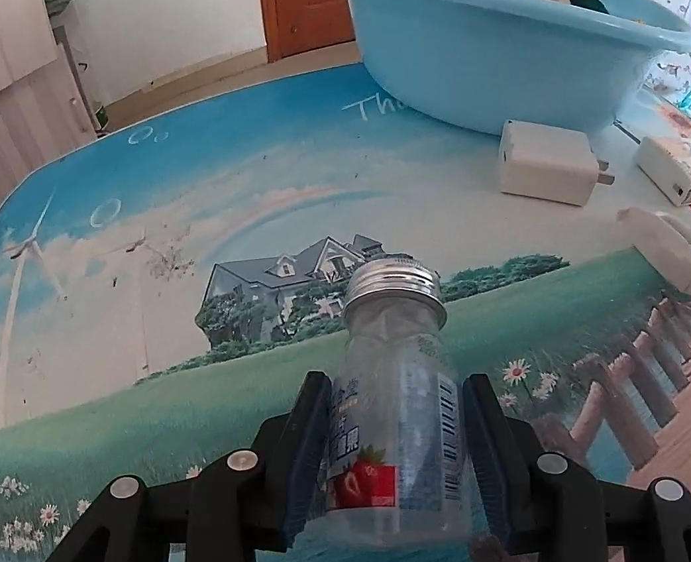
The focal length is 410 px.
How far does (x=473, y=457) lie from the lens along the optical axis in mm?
88

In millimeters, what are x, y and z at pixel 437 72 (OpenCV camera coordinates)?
(44, -106, 183)

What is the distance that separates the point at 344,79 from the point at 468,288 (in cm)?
19.5

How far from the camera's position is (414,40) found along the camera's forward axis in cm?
17.4

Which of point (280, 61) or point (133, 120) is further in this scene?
point (280, 61)

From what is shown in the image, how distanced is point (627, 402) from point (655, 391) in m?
0.015

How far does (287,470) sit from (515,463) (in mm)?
47

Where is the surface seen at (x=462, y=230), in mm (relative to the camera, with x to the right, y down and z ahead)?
(50, -22, 170)

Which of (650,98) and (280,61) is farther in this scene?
(280,61)

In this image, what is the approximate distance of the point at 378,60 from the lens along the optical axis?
0.214m

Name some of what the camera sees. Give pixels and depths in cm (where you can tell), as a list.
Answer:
- blue basin (499, 54): 15.2 cm
- clear bottle (399, 405)
- picture-printed table (128, 299): 16.1 cm

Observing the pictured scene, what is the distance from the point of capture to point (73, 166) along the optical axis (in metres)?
0.239

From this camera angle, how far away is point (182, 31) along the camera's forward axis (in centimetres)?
123.8

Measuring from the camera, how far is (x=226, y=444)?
121 millimetres

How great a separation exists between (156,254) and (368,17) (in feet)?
0.541

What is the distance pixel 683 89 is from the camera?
0.889 meters

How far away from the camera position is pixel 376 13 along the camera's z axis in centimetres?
17.9

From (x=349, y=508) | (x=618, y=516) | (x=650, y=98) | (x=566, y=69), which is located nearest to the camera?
(x=618, y=516)
